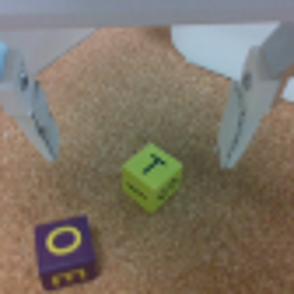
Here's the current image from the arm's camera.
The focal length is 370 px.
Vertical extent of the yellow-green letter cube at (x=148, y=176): 3 cm
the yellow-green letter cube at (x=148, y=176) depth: 28 cm
